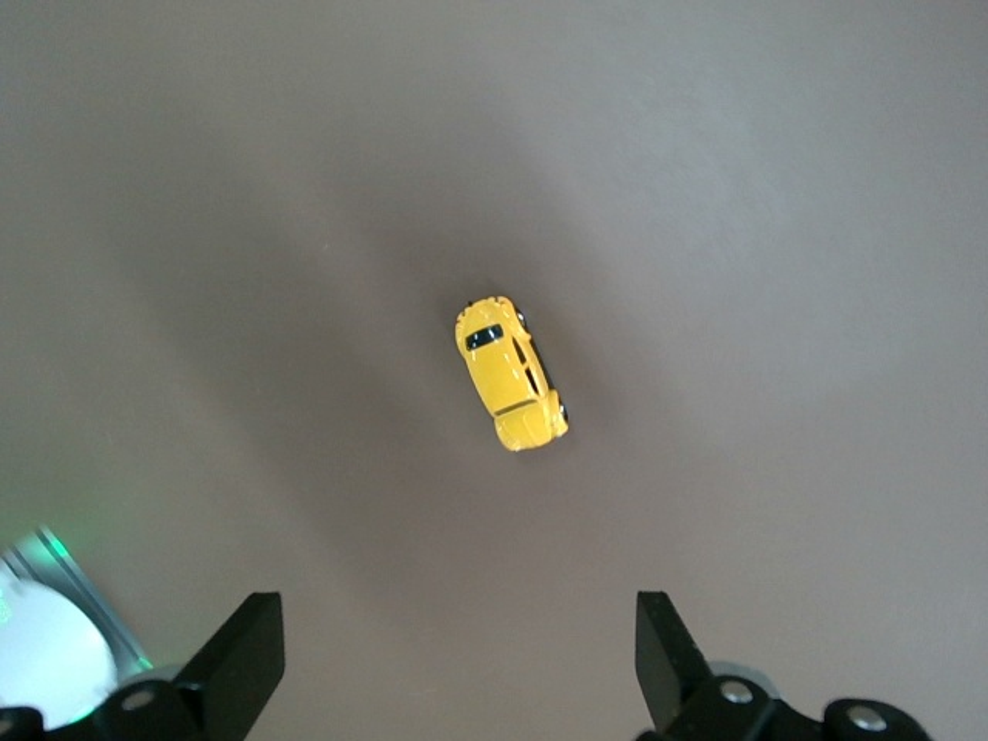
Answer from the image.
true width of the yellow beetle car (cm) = 4.6
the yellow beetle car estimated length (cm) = 10.7
